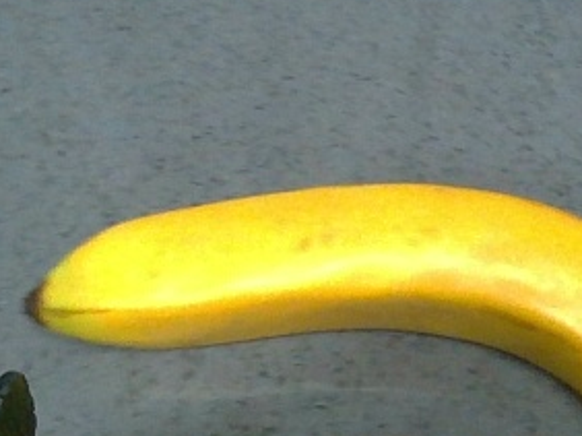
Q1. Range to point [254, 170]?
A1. 265 mm

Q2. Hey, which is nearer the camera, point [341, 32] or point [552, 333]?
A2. point [552, 333]

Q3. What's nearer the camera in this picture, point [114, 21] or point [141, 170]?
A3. point [141, 170]

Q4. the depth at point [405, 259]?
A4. 204 mm

